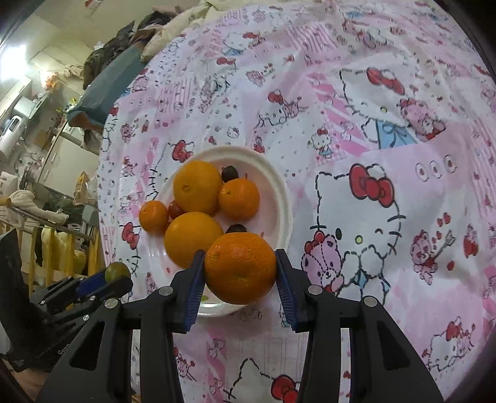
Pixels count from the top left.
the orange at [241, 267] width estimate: 4.3cm.
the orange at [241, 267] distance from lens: 9.6cm.
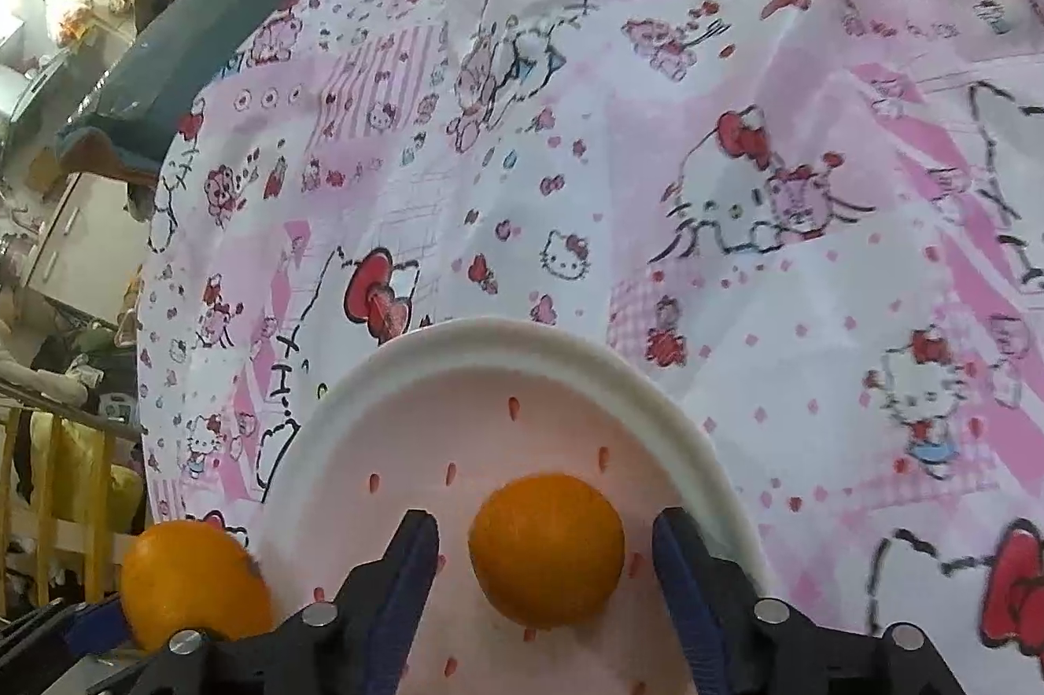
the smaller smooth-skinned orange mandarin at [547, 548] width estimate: 4.2cm.
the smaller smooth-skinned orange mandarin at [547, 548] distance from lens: 11.7cm.
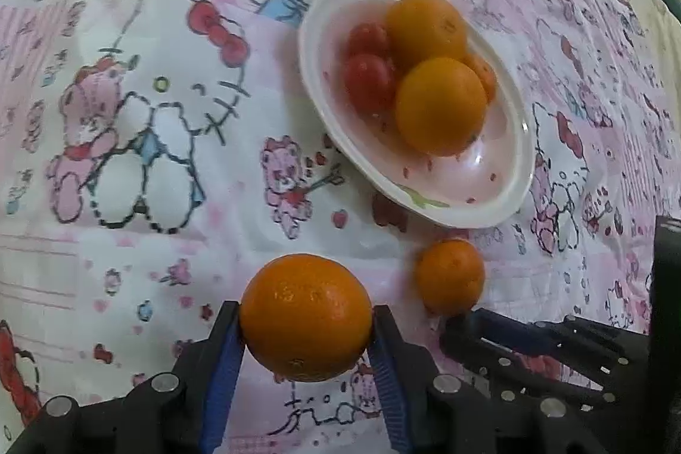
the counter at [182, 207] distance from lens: 15.8cm.
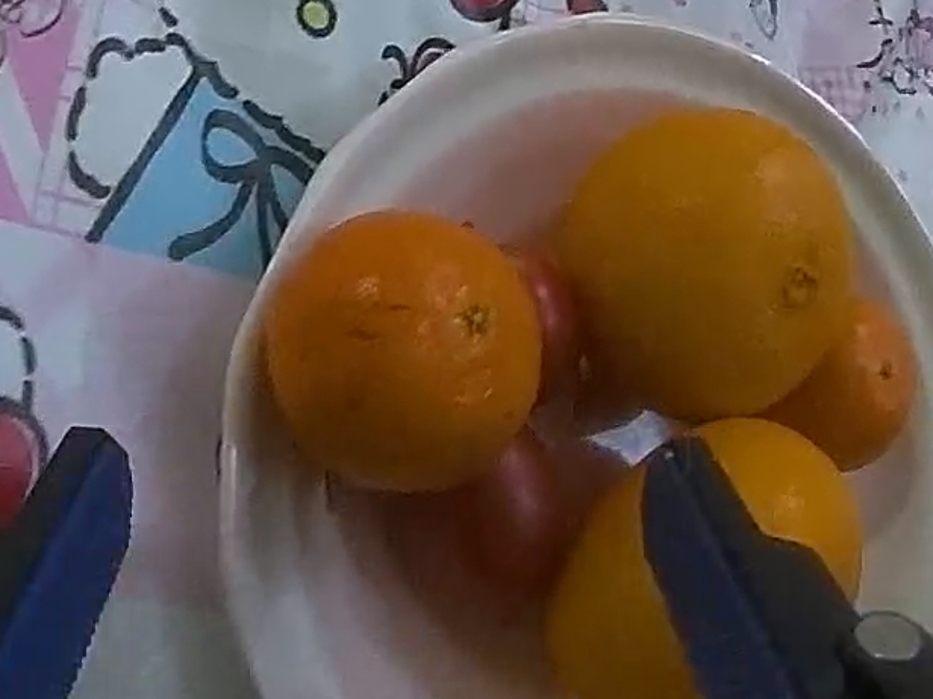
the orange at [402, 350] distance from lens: 13.0cm.
